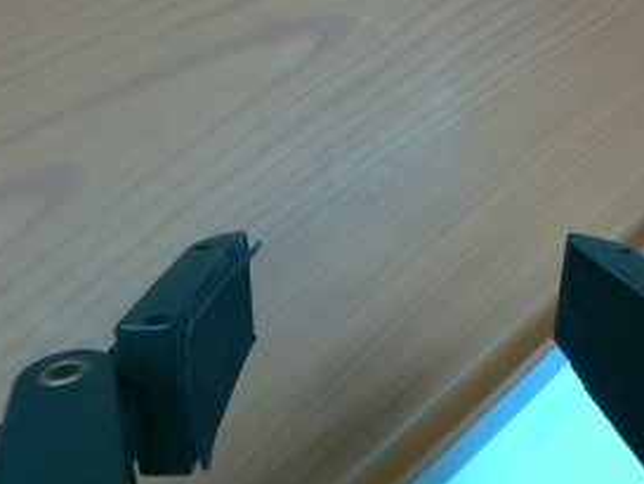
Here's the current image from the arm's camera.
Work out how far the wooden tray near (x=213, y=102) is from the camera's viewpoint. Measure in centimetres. Its depth is about 16.3 cm.
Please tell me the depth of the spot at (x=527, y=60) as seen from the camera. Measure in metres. Roughly 0.172 m.
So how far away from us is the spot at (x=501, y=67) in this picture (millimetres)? Close to 170 mm.
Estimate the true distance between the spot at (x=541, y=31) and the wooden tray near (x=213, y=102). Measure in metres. Just about 0.117 m.
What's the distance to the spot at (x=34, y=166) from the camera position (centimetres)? Looks like 15.4 cm.
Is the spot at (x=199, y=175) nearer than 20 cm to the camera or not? yes
